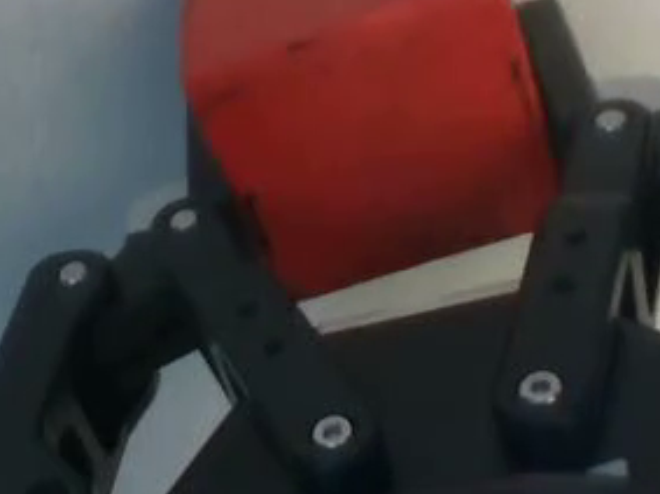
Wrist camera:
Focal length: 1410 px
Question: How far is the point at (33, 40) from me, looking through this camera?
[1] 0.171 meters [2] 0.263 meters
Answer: 2

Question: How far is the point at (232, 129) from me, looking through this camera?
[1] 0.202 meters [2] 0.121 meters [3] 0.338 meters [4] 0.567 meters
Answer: 1

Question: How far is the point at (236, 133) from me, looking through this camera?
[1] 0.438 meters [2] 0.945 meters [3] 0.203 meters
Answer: 3

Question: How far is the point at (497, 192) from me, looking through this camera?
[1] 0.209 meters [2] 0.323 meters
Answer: 1

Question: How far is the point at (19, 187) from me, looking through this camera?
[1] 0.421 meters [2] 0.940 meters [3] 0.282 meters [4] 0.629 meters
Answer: 3

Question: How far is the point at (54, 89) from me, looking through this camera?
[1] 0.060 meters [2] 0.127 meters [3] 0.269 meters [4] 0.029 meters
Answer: 3

